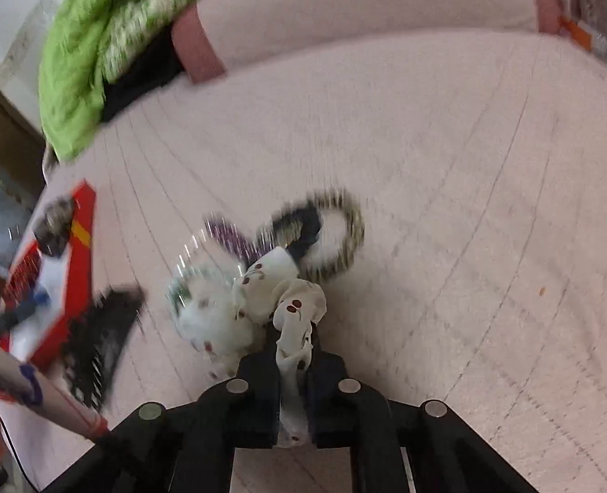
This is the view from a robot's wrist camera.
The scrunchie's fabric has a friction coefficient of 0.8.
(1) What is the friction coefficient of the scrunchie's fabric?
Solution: 0.8
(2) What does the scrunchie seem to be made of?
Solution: thin fabric
(3) Say the depth of pixel 501,132. Report lengths in cm.
Solution: ~17.3 centimeters
(4) What is the range offset of pixel 440,108 behind pixel 313,268 in cm?
Solution: ~3.8 centimeters
(5) For the white cherry-print scrunchie at 286,304 and the pink bed sheet at 474,197, which is farther from the camera?
Solution: the pink bed sheet
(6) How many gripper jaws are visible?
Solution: two
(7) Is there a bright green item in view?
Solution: yes, at the top left
(8) is pixel 512,311 nearer to camera compared to pixel 113,243
Solution: yes
